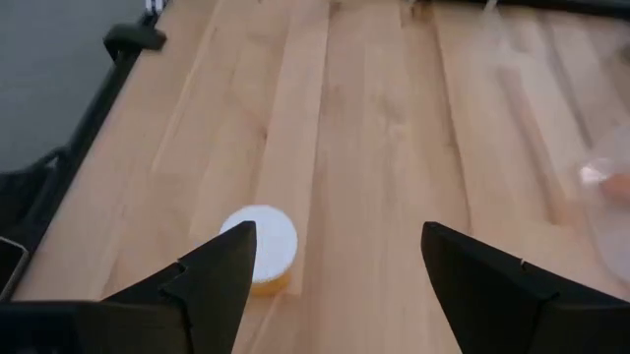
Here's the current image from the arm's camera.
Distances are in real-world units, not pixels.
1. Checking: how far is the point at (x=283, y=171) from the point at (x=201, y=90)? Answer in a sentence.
Between the point at (x=283, y=171) and the point at (x=201, y=90), the distance is 0.125 meters.
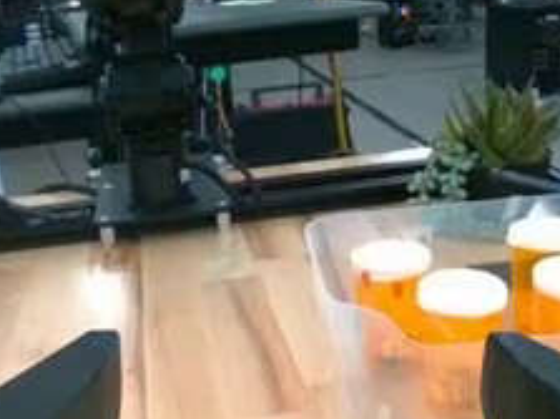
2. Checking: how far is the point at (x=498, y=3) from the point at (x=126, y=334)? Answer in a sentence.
Between the point at (x=498, y=3) and the point at (x=126, y=334), the distance is 4.347 meters.
